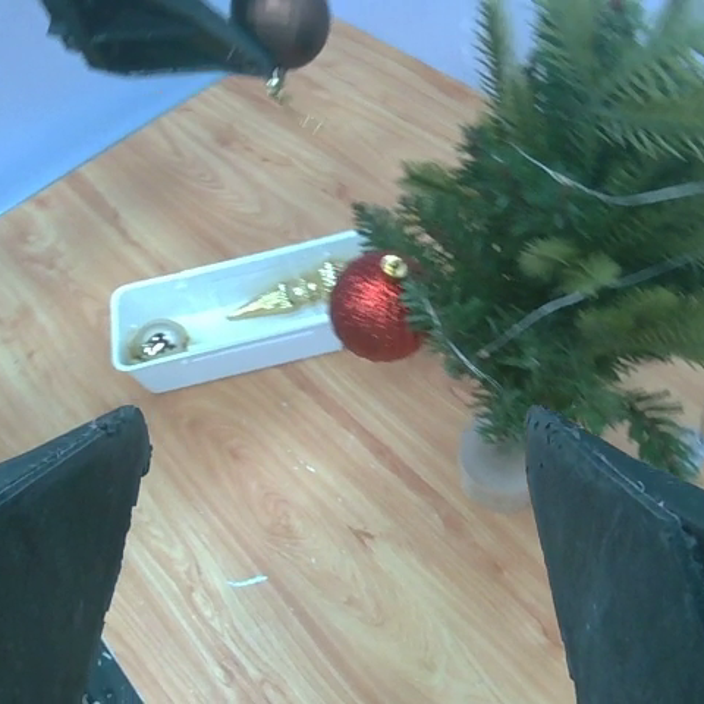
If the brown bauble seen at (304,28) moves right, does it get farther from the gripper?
No.
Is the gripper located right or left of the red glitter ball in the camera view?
Left.
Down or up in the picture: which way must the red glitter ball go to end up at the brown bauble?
Up.
